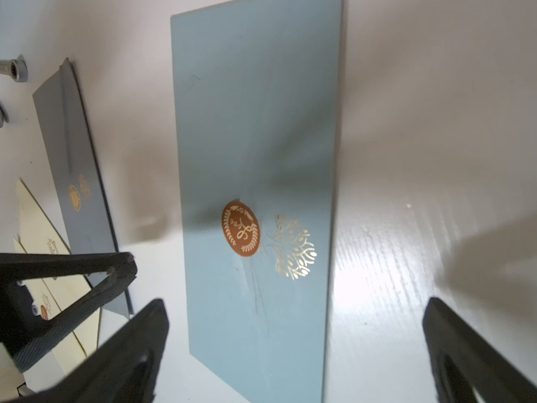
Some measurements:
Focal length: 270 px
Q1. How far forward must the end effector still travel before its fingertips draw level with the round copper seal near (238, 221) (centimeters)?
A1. 6.2 cm

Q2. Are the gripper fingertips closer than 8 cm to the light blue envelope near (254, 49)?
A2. no

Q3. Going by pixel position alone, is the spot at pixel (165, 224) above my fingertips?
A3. yes

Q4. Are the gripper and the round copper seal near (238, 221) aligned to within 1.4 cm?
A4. no

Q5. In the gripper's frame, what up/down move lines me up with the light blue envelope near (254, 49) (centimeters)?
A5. up: 7.4 cm

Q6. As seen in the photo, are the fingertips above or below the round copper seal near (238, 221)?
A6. below

